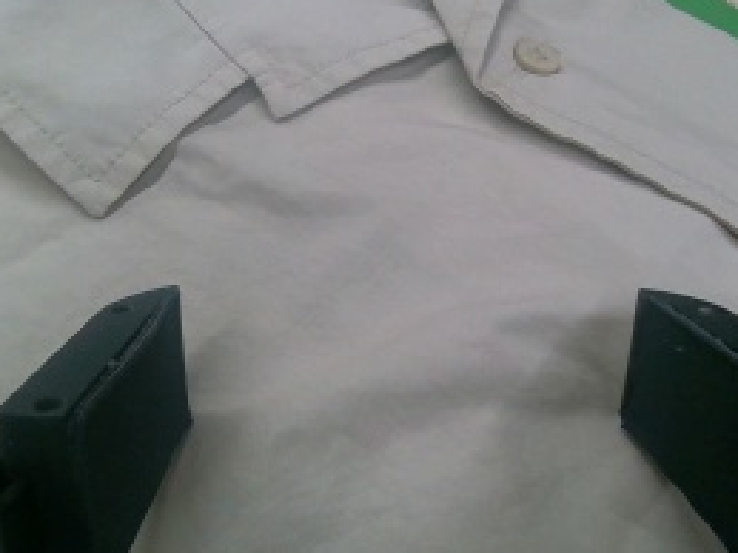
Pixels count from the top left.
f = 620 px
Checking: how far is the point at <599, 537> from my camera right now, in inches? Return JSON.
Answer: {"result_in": 3.5}
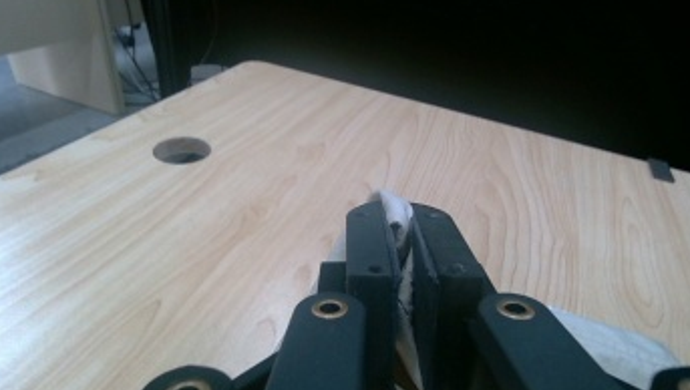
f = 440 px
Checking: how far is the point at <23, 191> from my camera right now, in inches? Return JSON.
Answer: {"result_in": 12.8}
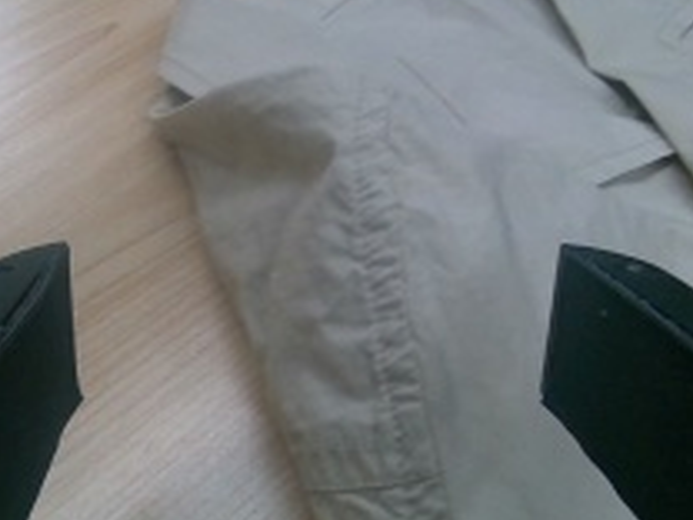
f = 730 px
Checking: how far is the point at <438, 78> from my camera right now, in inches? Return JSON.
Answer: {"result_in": 7.6}
